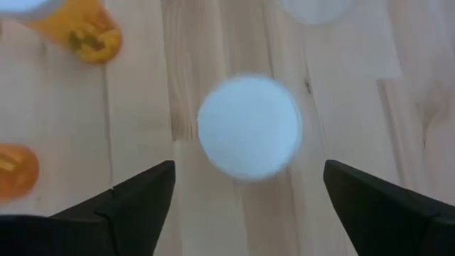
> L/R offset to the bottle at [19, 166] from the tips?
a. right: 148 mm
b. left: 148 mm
b.
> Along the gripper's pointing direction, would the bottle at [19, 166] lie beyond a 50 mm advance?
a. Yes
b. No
b.
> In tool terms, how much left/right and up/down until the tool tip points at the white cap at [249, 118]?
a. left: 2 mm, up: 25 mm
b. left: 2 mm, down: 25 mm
a.
